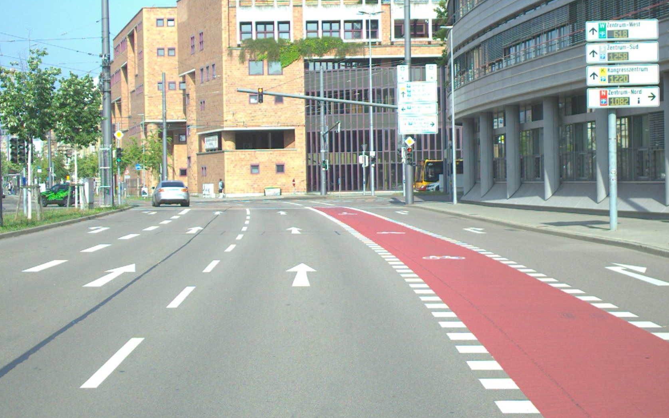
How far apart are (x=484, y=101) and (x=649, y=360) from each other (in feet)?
173

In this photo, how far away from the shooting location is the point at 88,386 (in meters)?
9.89

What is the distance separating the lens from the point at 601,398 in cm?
946

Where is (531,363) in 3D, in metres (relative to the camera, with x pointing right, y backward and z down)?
(1.60, -11.10, 1.25)

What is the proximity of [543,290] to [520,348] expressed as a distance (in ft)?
19.8

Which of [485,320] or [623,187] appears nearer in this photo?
[485,320]

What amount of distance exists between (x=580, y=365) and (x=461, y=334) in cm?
226

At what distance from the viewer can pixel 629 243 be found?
29096mm

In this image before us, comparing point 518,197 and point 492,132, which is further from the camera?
point 492,132

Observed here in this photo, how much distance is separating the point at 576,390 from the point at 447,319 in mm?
4606

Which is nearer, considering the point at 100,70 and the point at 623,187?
the point at 623,187

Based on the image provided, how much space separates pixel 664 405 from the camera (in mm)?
9113

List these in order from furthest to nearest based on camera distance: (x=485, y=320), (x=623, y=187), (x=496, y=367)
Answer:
(x=623, y=187) → (x=485, y=320) → (x=496, y=367)

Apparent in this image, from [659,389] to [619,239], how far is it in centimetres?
2108

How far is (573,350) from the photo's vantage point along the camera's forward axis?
11969 mm

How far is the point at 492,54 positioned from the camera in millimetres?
62645

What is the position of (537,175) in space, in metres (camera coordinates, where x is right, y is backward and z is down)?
(8.64, -58.45, -1.41)

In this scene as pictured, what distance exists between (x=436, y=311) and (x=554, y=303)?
169 cm

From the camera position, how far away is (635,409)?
894cm

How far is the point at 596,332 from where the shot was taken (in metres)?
13.4

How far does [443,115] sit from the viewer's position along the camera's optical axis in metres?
76.8

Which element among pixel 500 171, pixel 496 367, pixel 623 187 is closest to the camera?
pixel 496 367

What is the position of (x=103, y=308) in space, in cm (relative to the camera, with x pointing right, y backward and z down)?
(-258, -1533, 110)
